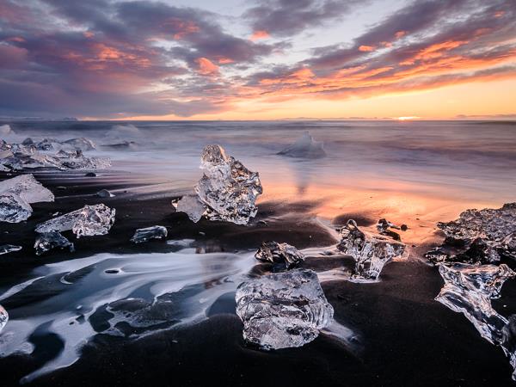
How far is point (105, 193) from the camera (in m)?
5.902
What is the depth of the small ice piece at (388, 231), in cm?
418.8
